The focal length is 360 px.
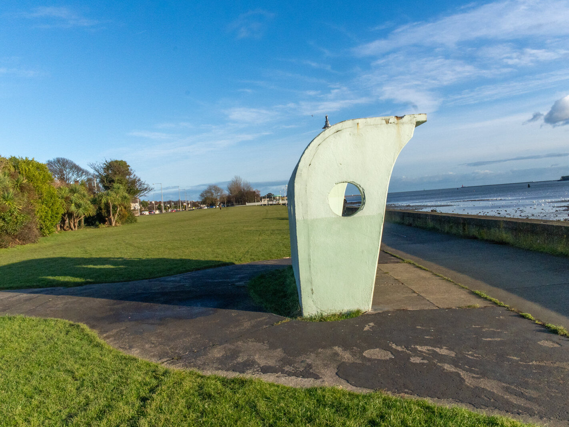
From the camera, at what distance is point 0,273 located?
1054 cm

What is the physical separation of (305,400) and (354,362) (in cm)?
85

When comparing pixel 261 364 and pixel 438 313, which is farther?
pixel 438 313

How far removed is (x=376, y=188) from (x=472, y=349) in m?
2.14

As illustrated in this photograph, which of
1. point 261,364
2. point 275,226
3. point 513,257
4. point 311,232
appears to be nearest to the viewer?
point 261,364

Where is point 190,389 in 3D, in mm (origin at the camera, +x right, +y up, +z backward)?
(-837, -1570, -3213)

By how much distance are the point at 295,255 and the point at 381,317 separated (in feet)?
5.58

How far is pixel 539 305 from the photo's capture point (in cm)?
484

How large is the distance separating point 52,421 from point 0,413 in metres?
0.56

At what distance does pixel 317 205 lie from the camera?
4.80 meters

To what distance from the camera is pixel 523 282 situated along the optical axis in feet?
19.8

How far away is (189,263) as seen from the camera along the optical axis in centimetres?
1056

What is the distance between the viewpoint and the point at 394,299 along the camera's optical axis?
5621mm

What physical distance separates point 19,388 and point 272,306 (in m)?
3.30

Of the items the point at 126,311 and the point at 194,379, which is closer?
the point at 194,379

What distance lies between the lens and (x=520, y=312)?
4.64 m

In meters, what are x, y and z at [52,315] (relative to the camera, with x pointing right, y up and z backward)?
(-3.86, -1.70, -6.00)

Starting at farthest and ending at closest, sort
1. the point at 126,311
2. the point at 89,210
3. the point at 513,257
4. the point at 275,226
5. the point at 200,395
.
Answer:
1. the point at 89,210
2. the point at 275,226
3. the point at 513,257
4. the point at 126,311
5. the point at 200,395

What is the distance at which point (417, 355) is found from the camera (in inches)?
144

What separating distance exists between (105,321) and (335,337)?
11.8ft

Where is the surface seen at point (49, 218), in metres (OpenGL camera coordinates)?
(-15.83, -0.35, -24.30)

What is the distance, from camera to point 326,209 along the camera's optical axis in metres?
4.81

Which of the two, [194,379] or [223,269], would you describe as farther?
[223,269]
